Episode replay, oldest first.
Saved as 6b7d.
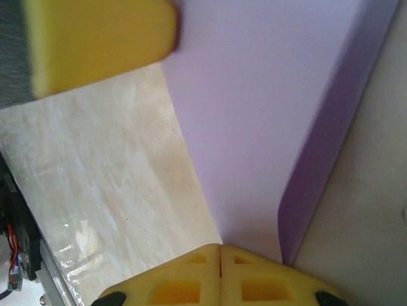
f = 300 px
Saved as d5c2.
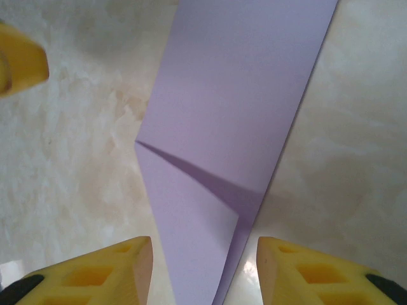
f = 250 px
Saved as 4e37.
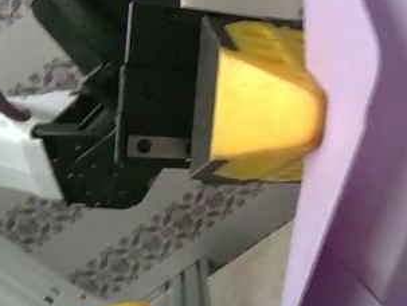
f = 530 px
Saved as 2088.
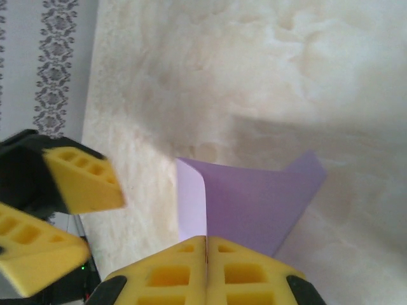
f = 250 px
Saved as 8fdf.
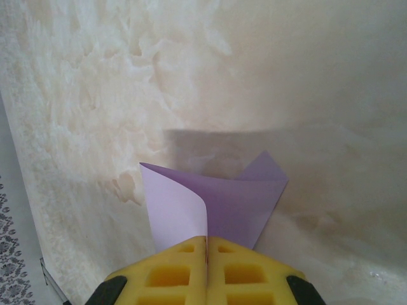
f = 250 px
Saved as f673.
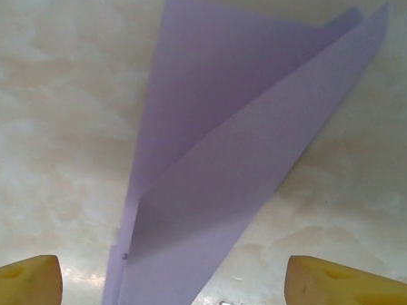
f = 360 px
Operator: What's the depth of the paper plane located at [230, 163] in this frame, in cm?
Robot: 14.4 cm.
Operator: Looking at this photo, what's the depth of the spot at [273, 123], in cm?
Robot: 14.1 cm.
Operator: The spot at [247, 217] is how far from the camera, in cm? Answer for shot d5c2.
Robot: 12.5 cm.
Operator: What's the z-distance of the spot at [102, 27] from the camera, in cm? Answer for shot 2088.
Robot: 52.1 cm.
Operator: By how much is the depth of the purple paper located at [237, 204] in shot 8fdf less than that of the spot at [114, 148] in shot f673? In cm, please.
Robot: 3.3 cm.
